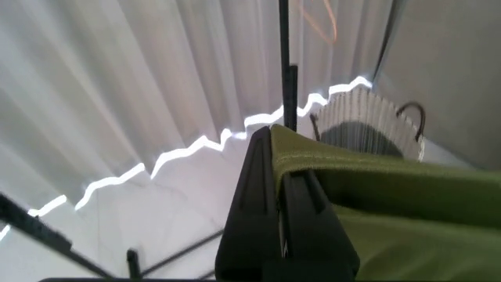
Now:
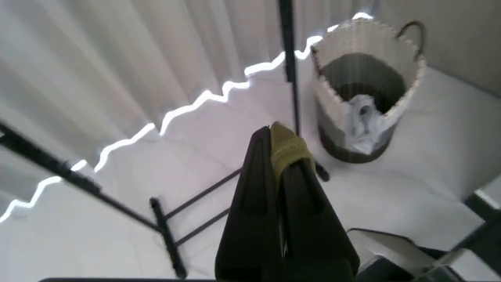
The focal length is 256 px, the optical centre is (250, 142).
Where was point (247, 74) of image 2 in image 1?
[246, 125]
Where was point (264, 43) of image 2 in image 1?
[265, 96]
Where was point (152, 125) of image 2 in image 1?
[143, 166]
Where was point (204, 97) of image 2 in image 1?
[200, 143]
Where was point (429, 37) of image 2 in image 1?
[427, 110]
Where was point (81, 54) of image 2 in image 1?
[82, 93]
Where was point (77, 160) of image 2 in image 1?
[57, 195]
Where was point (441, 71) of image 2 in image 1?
[438, 145]
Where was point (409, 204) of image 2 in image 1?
out of view
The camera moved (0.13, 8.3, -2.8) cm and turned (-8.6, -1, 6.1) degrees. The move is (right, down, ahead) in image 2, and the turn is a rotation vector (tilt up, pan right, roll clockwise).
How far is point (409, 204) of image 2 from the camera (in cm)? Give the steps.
Match in image 1: out of view, so can't triangulate
Depth ≈ 99.8 cm
